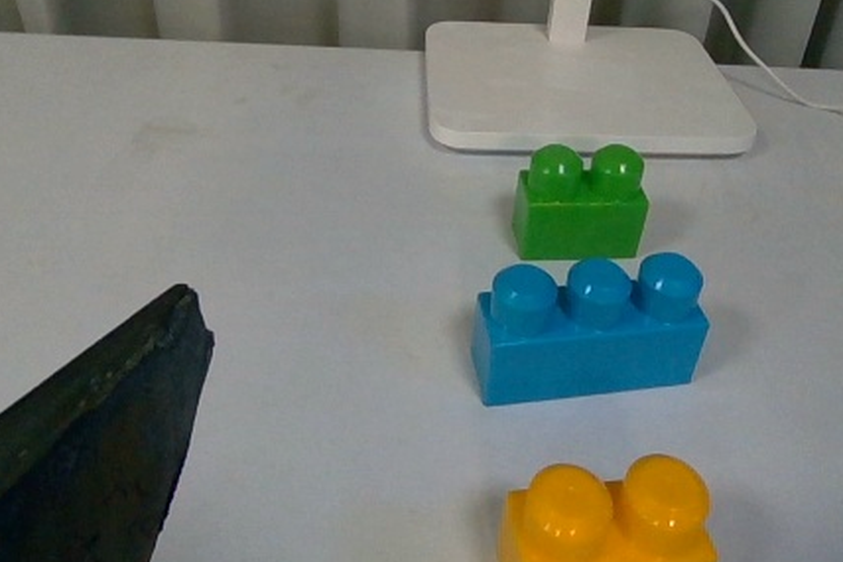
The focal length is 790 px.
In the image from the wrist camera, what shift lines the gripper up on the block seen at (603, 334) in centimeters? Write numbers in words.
right by five centimetres, down by fifteen centimetres
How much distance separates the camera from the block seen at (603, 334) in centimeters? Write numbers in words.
thirty-two centimetres
